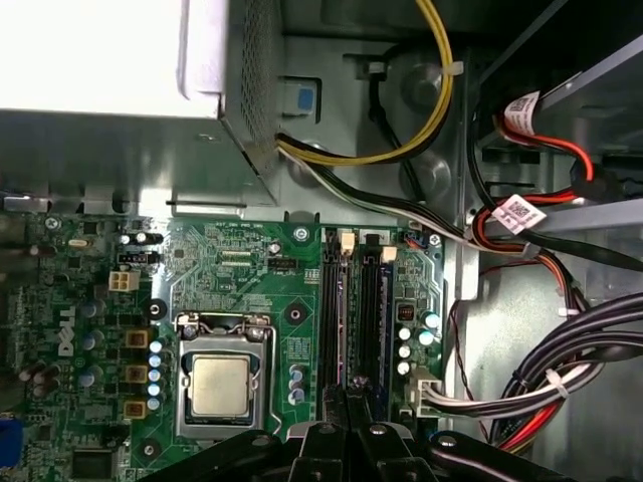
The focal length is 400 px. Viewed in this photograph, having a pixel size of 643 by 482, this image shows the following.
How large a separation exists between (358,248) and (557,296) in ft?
0.42

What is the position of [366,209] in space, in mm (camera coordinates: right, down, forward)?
(26, -21, 224)

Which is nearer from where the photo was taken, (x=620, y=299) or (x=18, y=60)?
(x=18, y=60)

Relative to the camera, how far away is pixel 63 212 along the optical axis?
215 mm

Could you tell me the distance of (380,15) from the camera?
0.20 metres

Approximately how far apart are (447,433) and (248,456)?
5.3 centimetres

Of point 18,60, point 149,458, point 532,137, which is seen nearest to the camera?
point 18,60

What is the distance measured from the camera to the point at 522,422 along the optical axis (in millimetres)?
168

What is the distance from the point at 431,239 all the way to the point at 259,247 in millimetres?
93

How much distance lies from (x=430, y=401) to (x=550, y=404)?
0.05 m

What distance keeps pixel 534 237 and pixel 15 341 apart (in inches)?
10.14

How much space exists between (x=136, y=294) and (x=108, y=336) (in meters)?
0.03

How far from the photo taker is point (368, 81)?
229 mm

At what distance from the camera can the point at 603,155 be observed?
225mm

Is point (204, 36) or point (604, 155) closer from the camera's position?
point (204, 36)

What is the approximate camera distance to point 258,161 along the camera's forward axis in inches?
5.09

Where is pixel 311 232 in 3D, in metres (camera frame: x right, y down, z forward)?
(-0.004, -0.008, 0.215)

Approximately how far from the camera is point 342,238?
0.21 metres

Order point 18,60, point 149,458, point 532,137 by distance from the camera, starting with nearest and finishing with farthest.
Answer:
point 18,60 → point 532,137 → point 149,458

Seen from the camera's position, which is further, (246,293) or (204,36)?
(246,293)

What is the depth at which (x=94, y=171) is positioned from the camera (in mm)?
133

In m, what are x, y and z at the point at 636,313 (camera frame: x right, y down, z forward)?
(0.122, 0.026, 0.151)

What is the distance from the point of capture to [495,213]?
0.520 ft
